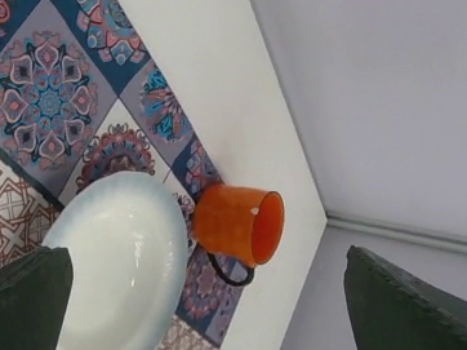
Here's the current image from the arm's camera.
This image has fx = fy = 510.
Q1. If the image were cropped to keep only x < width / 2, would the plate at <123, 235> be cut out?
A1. No.

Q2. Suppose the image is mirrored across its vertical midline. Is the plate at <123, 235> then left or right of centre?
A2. Right.

